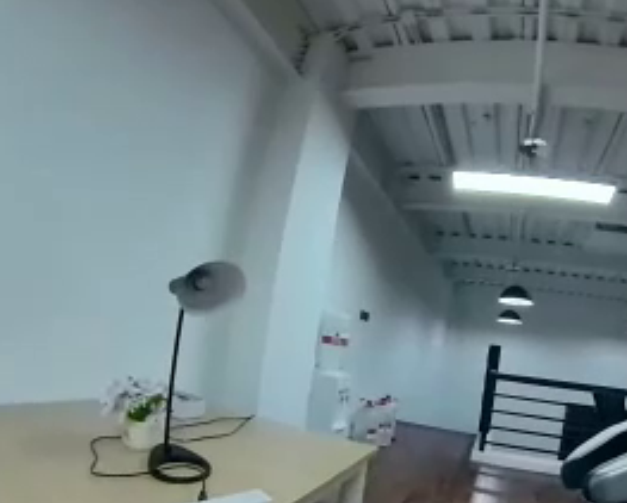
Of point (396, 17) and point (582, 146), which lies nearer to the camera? Point (396, 17).
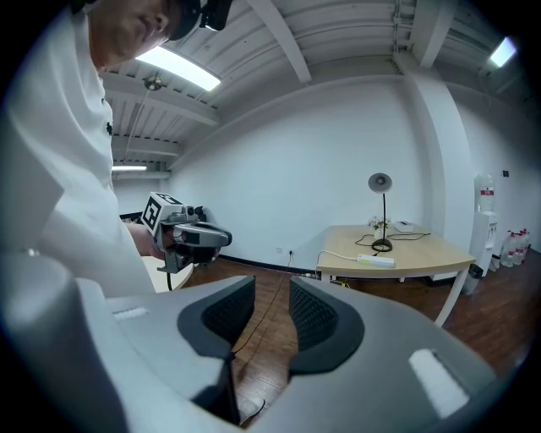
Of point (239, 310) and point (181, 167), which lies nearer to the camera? Point (239, 310).
